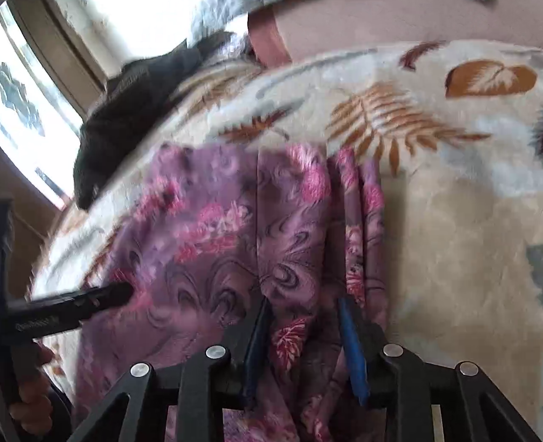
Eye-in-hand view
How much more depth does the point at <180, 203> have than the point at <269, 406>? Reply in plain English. Depth difference is 13.0 cm.
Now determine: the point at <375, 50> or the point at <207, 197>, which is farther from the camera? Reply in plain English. I'd go with the point at <375, 50>.
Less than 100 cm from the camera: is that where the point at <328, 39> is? yes
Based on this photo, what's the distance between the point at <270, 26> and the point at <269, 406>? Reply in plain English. Looks like 60.9 cm.
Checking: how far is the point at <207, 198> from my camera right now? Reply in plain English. Close to 19.4 cm.
